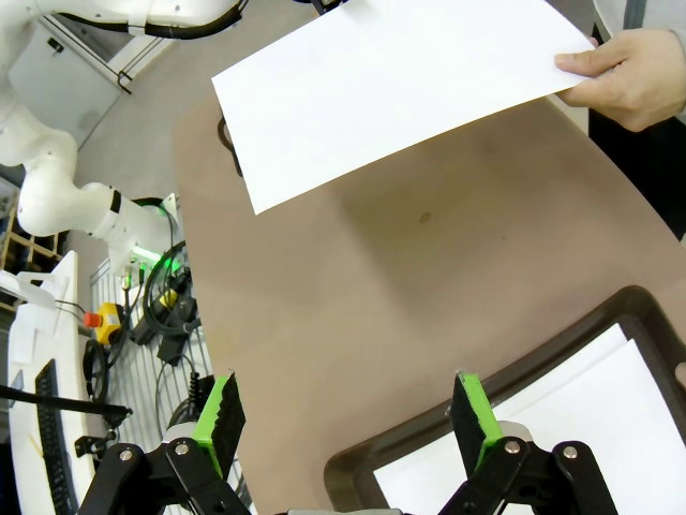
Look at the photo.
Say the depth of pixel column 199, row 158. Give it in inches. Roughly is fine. 28 in
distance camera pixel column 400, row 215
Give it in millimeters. 476 mm
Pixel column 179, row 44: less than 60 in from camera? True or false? False
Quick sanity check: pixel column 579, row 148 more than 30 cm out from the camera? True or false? True
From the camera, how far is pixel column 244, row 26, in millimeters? 2854 mm
